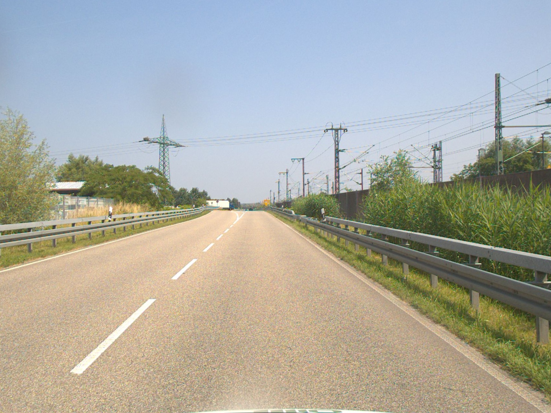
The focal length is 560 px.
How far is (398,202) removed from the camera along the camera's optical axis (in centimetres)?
1782

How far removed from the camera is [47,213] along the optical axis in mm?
20890

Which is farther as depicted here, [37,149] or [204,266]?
[37,149]

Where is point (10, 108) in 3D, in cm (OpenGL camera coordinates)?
(-948, 333, -1973)

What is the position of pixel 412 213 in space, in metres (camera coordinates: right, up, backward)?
(4.21, -0.22, -17.17)

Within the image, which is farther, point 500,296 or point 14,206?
point 14,206

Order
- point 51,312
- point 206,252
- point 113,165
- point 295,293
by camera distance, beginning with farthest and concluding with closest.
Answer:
1. point 113,165
2. point 206,252
3. point 295,293
4. point 51,312

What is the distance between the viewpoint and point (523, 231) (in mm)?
9366

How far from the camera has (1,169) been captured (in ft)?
67.1

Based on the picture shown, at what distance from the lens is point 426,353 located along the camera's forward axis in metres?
5.97

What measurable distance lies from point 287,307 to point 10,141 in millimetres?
14492

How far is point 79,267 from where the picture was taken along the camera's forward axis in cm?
1309

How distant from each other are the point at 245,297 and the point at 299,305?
1.13m

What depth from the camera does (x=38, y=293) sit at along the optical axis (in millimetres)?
9278

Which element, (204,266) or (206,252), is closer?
(204,266)

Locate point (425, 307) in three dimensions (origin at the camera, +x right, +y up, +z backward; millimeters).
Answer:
(2153, -1386, -8051)

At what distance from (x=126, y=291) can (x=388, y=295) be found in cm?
451

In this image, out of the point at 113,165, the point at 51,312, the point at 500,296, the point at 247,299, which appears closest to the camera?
the point at 500,296

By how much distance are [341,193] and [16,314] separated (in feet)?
164

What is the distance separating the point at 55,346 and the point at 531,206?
27.6 ft

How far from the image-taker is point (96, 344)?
235 inches

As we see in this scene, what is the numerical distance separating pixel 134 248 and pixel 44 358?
512 inches

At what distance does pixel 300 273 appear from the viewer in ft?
40.2
